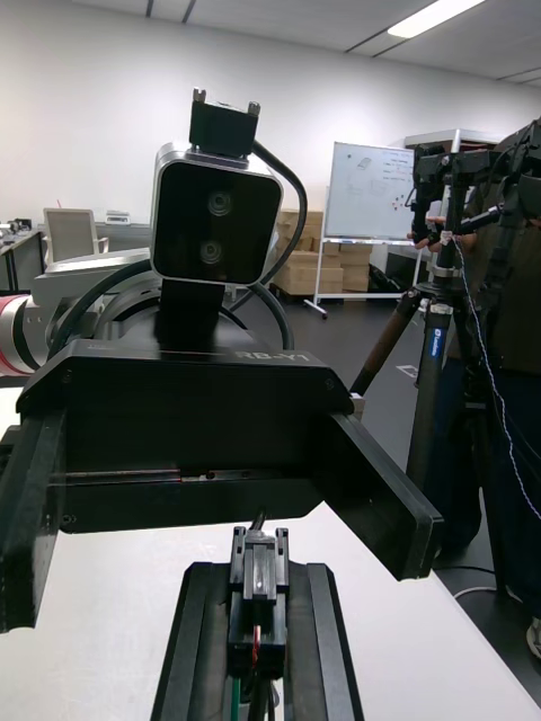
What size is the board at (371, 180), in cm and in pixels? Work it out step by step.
Physical size ≈ 82.7 cm
Edge pixels: (367, 237), (374, 147)
Size in the image = sqrt((374 - 367)^2 + (237 - 147)^2) = 90 px
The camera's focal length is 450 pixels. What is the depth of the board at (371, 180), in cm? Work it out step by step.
Depth = focal length * physical size / size in the image = 450 * 82.7 / 90 = 413.5 cm
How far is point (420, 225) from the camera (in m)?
0.932
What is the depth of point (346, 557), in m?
0.602
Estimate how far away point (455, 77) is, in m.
4.912
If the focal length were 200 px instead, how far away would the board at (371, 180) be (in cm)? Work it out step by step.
Depth = focal length * physical size / size in the image = 200 * 82.7 / 90 = 183.8 cm
